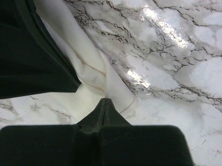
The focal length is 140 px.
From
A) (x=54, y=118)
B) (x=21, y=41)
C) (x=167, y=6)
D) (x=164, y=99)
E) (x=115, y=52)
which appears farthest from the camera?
(x=54, y=118)

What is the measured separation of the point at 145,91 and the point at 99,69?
0.224 ft

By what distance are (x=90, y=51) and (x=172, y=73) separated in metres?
0.098

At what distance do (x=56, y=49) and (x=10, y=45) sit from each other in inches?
1.40

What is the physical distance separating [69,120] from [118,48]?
5.41 inches

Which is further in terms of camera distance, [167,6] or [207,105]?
[207,105]

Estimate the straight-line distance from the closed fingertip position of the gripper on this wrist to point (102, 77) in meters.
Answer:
0.027

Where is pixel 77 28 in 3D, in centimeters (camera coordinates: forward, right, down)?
(13.2, -3.4, -5.4)

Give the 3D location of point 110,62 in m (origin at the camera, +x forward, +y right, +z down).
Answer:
(0.158, -0.001, -0.025)

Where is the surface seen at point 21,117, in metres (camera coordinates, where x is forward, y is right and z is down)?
(0.219, -0.146, 0.056)

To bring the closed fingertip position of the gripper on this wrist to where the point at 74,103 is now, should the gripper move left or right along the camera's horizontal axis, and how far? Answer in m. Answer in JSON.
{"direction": "left", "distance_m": 0.043}

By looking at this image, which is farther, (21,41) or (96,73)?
(96,73)

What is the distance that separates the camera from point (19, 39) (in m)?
0.087

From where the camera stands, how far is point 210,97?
0.573ft

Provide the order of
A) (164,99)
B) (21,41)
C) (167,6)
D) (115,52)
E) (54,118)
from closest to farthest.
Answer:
(21,41) → (167,6) → (115,52) → (164,99) → (54,118)

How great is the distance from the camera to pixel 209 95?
0.569 ft

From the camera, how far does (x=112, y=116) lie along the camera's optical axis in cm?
9.4

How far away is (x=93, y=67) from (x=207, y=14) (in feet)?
0.397

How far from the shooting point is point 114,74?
15.3cm

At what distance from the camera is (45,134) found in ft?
0.107

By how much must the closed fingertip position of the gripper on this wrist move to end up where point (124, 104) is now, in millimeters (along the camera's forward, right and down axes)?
(15, 21, 6)

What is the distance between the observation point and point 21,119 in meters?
0.221

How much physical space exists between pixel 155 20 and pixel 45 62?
0.355 feet

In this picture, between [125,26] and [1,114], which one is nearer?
[125,26]

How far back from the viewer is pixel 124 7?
5.03 inches

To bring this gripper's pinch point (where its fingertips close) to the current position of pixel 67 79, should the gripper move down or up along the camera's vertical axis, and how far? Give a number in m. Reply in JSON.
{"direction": "up", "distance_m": 0.024}

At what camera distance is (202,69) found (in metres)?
0.155
